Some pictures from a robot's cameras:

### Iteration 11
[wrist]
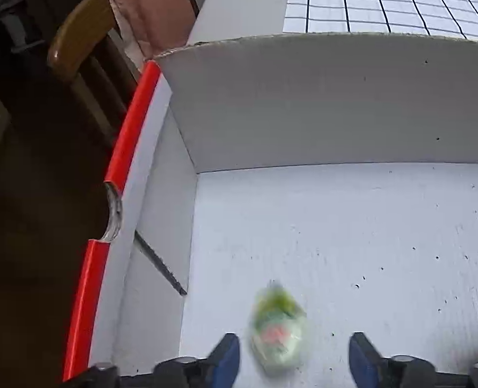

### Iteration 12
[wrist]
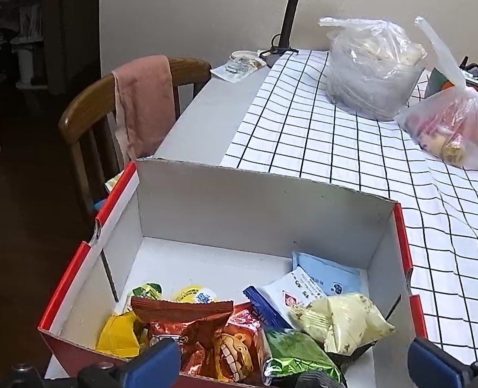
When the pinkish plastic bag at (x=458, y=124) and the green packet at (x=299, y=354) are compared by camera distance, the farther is the pinkish plastic bag.
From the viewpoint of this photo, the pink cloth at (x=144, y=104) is 0.867 metres away.
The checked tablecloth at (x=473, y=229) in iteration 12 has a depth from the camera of 0.514 metres.
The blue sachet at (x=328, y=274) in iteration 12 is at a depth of 0.396 metres.
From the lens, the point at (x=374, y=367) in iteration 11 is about 0.097 metres away.
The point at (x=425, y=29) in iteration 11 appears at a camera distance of 0.382 metres.
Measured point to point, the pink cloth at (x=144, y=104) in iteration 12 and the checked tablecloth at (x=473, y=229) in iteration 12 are 0.749 metres apart.
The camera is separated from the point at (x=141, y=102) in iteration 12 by 0.861 metres.
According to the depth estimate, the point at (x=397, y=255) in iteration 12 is 0.329 metres from the camera.
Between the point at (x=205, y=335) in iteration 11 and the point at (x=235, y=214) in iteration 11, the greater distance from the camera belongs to the point at (x=235, y=214) in iteration 11.
